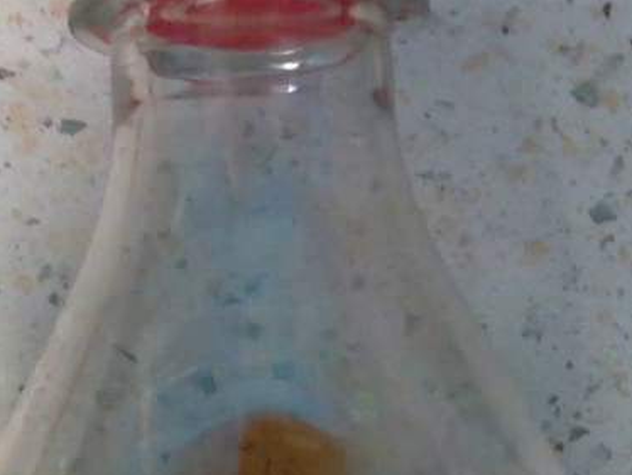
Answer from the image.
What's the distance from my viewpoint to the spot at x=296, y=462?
Looking through the camera, the spot at x=296, y=462 is about 61mm away.

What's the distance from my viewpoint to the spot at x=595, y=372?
Looking through the camera, the spot at x=595, y=372 is about 101mm away.

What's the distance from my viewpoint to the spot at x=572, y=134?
Looking through the camera, the spot at x=572, y=134 is about 99mm away.

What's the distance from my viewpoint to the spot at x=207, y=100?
Looking through the camera, the spot at x=207, y=100 is about 73mm away.

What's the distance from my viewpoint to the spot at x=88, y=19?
Looking through the camera, the spot at x=88, y=19 is about 74mm away.

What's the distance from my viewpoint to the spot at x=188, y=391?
Looking through the camera, the spot at x=188, y=391 is about 63mm away.

